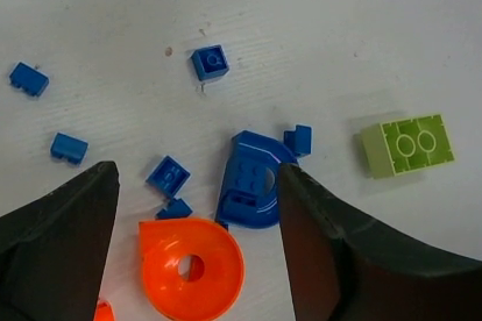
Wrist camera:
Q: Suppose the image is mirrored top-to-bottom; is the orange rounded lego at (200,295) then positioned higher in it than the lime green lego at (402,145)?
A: Yes
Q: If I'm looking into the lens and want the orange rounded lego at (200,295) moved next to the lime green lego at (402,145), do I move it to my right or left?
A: Left
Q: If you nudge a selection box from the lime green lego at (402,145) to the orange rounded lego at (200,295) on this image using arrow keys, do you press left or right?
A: Left
